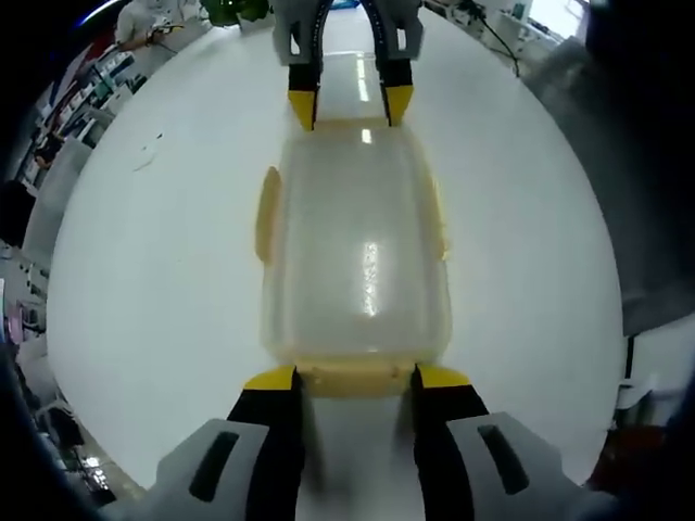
Depth reading at the container at x=354, y=250, in m? Number only.
Answer:
0.138
Quick one: depth of the surface at x=199, y=426, in m? Number only.
Answer:
0.109
Can you tell how far the surface at x=366, y=199 is from the camera, in m? Number only.
Answer:
0.151
